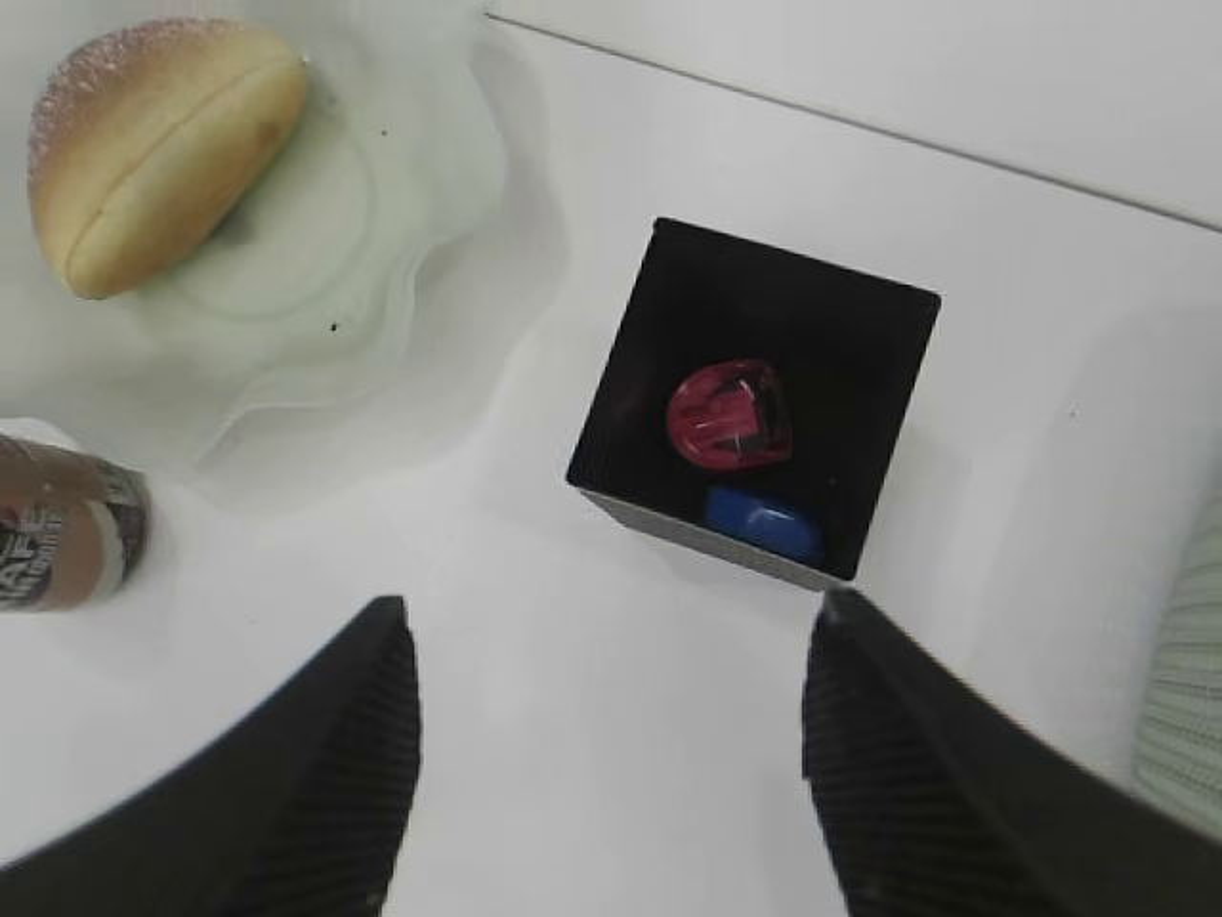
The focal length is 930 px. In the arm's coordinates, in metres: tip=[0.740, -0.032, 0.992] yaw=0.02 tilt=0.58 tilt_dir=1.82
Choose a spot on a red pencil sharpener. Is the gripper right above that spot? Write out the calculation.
Red pencil sharpener: pixel (726, 413)
Going straight down, the gripper lands at: (683, 572)
Gap right in the picture: about 0.017 m
Gap up in the picture: about 0.051 m
Picture right, in the arm's axes = (cos(yaw), sin(yaw)) = (cos(0.02), sin(0.02)) = (1.000, 0.020)
Picture up, in the arm's axes = (-sin(yaw), cos(yaw)) = (-0.020, 1.000)
Move = gap right * picture right + gap up * picture up = 0.017 * (1.000, 0.020) + 0.051 * (-0.020, 1.000) = (0.016, 0.051) m
Goal = tip + move = (0.740, -0.032) + (0.016, 0.051) = (0.756, 0.019) m
Distance to move = sqrt(0.016^2 + 0.051^2) = 0.053 m
Lined up (within 0.02 m)? 0.053 >= 0.02, so no
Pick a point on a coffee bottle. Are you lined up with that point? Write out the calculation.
Coffee bottle: pixel (58, 545)
Going straight down, the gripper lands at: (683, 572)
Gap right in the picture: about -0.201 m
Gap up in the picture: about 0.013 m
Picture right, in the arm's axes = (cos(yaw), sin(yaw)) = (cos(0.02), sin(0.02)) = (1.000, 0.020)
Picture up, in the arm's axes = (-sin(yaw), cos(yaw)) = (-0.020, 1.000)
Move = gap right * picture right + gap up * picture up = -0.201 * (1.000, 0.020) + 0.013 * (-0.020, 1.000) = (-0.201, 0.009) m
Goal = tip + move = (0.740, -0.032) + (-0.201, 0.009) = (0.539, -0.023) m
Distance to move = sqrt((-0.201)^2 + 0.009^2) = 0.201 m
Lined up (within 0.02 m)? 0.201 >= 0.02, so no
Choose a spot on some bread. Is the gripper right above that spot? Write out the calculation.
Bread: pixel (163, 144)
Going straight down, the gripper lands at: (683, 572)
Gap right in the picture: about -0.174 m
Gap up in the picture: about 0.150 m
Picture right, in the arm's axes = (cos(yaw), sin(yaw)) = (cos(0.02), sin(0.02)) = (1.000, 0.020)
Picture up, in the arm's axes = (-sin(yaw), cos(yaw)) = (-0.020, 1.000)
Move = gap right * picture right + gap up * picture up = -0.174 * (1.000, 0.020) + 0.150 * (-0.020, 1.000) = (-0.177, 0.147) m
Goal = tip + move = (0.740, -0.032) + (-0.177, 0.147) = (0.563, 0.115) m
Distance to move = sqrt((-0.177)^2 + 0.147^2) = 0.230 m
Lined up (within 0.02 m)? 0.230 >= 0.02, so no
